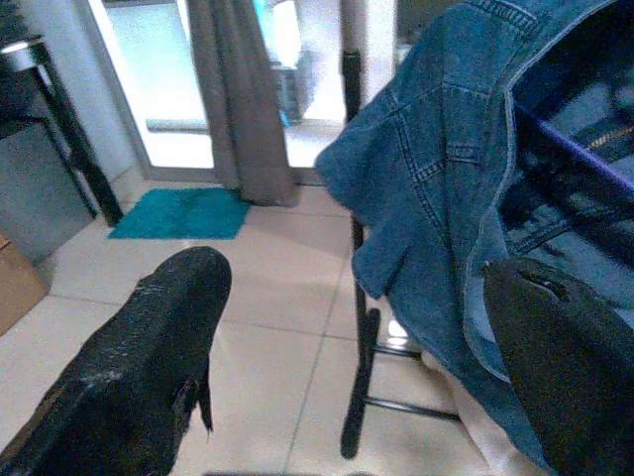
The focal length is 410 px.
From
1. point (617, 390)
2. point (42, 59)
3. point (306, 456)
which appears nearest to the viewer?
point (617, 390)

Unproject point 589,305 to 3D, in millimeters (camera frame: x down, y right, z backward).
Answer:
(12, 48, -72)

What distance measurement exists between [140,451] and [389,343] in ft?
3.080

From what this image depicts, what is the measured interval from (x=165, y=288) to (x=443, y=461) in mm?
838

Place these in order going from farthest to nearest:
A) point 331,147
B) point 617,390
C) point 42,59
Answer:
point 42,59, point 331,147, point 617,390

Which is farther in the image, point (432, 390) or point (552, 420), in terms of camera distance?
point (432, 390)

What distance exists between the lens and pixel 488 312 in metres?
0.101

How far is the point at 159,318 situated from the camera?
66mm

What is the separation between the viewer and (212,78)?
1.111m

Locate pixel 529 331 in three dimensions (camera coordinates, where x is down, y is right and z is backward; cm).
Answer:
(1.9, 4.3, -8.2)

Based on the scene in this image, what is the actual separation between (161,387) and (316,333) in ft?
3.111

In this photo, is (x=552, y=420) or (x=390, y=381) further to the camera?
(x=390, y=381)

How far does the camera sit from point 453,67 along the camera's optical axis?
0.962ft

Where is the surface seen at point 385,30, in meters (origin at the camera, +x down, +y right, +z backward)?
(-0.415, 0.130, -0.801)

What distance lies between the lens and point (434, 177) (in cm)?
33.5

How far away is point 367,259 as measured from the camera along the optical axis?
1.414ft

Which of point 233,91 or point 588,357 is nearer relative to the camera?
point 588,357

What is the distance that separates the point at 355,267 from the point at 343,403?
518mm

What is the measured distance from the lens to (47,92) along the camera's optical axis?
3.682 ft

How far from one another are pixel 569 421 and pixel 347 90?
0.518 m

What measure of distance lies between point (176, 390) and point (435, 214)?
0.307m

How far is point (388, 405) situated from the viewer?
33.20 inches

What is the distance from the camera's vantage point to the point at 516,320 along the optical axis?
86 mm
